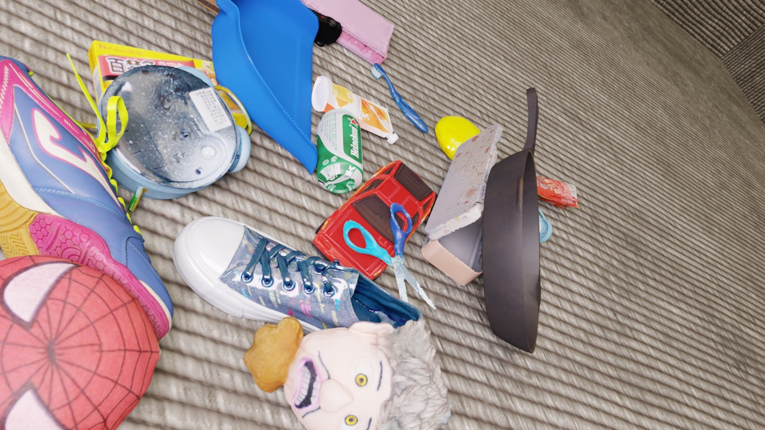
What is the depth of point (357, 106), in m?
0.71
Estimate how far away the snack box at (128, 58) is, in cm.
56.9
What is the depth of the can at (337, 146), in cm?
63.8
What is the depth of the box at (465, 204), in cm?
69.5
